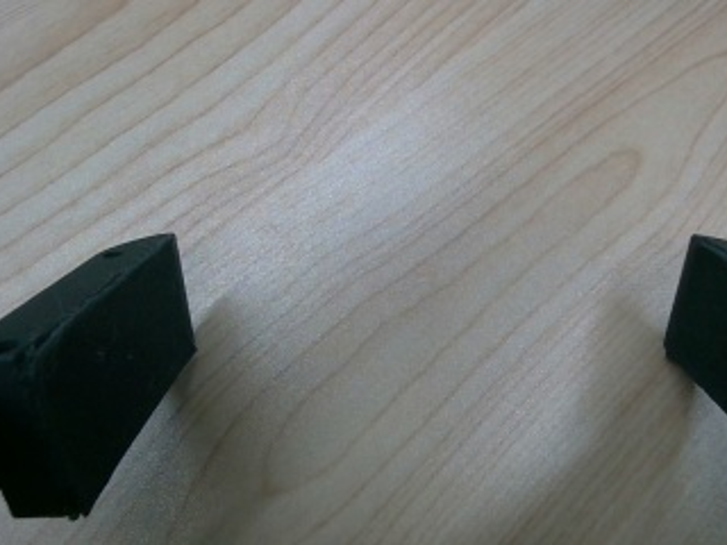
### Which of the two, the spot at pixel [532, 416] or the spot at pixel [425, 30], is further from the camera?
the spot at pixel [425, 30]

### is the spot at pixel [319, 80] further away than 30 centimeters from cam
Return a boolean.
false

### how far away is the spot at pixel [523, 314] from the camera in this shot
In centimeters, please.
around 9.6 centimeters

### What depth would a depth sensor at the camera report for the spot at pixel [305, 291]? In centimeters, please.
around 10.0 centimeters

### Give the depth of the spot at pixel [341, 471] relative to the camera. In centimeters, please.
around 8.7 centimeters

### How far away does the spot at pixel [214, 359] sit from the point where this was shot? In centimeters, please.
around 9.6 centimeters

